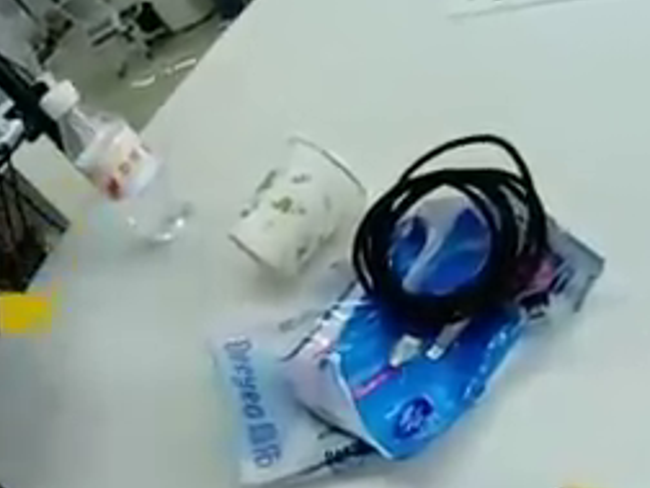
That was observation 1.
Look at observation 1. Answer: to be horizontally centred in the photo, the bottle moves right.
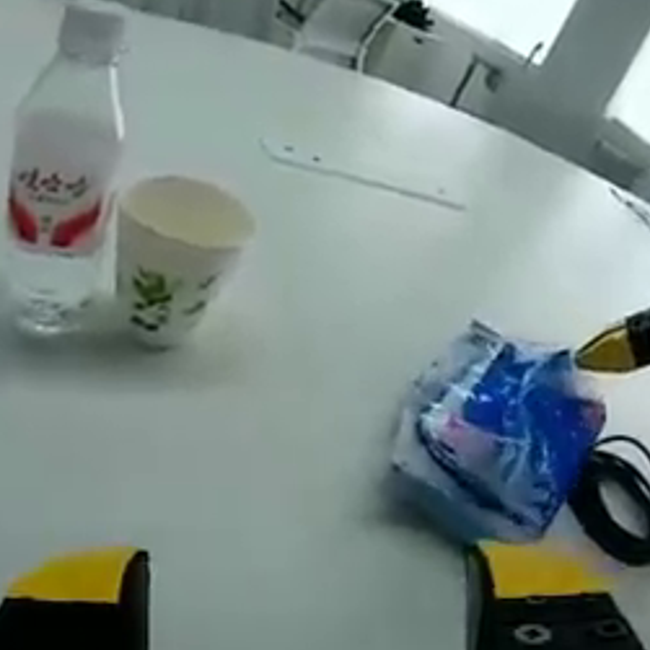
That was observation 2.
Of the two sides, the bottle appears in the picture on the left.
